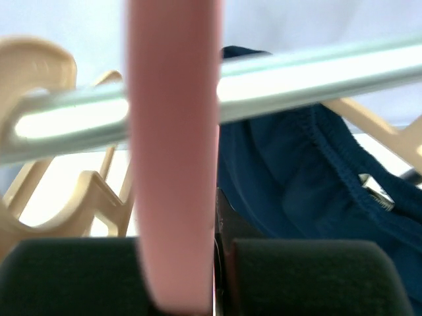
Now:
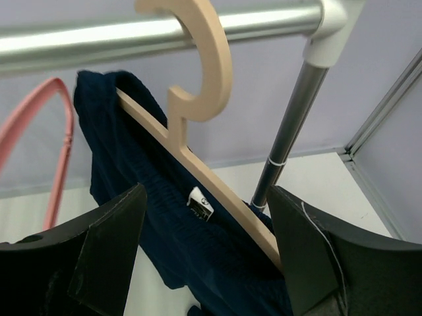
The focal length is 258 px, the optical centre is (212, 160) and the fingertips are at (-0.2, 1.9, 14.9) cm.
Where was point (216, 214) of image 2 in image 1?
[398, 205]
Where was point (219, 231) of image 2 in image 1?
[412, 222]
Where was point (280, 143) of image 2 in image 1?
out of view
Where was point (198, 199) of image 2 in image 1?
[376, 188]
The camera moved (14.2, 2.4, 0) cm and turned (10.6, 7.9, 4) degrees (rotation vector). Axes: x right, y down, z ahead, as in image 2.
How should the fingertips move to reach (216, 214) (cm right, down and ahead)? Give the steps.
Match in image 1: (398, 205)
Lens distortion: small
Without the rotation = (398, 205) rotated by (-10.6, -7.9, -4) degrees = (359, 239)
Parallax in x = 359 - 216 = 143 px
Pixels from centre = 359 - 212 = 147 px
Depth = (focal length · move right - pixels from centre · move ahead) / parallax = (258 · 14.2 - 147 · 0) / 143 = (3663.6 - 0) / 143 = 3663.6 / 143 = 25.6 cm
Right of the camera = (x - centre x) · depth / focal length = (216 - 212) · 25.6 / 258 = 0.4 cm
Down from the camera = (y - centre y) · depth / focal length = (214 - 160) · 25.6 / 258 = 5.4 cm
Offset = (right, down, depth) - fingertips = (0.4, 5.4, 25.6) - (-0.2, 1.9, 14.9) = (0.6, 3.5, 10.7) cm
Between the fingers? no
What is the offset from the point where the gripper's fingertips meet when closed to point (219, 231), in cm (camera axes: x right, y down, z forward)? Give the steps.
Match in image 1: (412, 222)
Lens distortion: small
Without the rotation = (412, 222) rotated by (-10.6, -7.9, -4) degrees = (374, 254)
Parallax in x = 374 - 219 = 155 px
Pixels from centre = 374 - 212 = 162 px
Depth = (focal length · move right - pixels from centre · move ahead) / parallax = (258 · 14.2 - 162 · 0) / 155 = (3663.6 - 0) / 155 = 3663.6 / 155 = 23.6 cm
Right of the camera = (x - centre x) · depth / focal length = (219 - 212) · 23.6 / 258 = 0.6 cm
Down from the camera = (y - centre y) · depth / focal length = (231 - 160) · 23.6 / 258 = 6.5 cm
Offset = (right, down, depth) - fingertips = (0.6, 6.5, 23.6) - (-0.2, 1.9, 14.9) = (0.8, 4.6, 8.7) cm
Between the fingers? no
